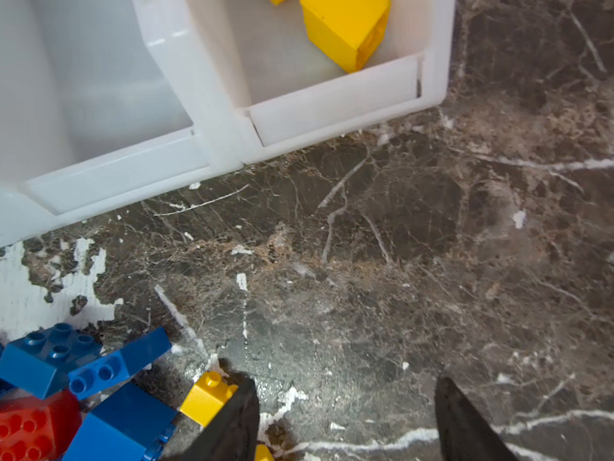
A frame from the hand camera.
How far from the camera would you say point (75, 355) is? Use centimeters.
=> 20.1
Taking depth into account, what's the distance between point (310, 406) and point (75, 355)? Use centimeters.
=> 15.0
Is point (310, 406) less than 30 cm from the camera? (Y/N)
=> Y
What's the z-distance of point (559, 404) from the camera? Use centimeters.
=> 17.7
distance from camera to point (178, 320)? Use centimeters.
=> 21.0
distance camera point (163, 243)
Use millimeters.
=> 210
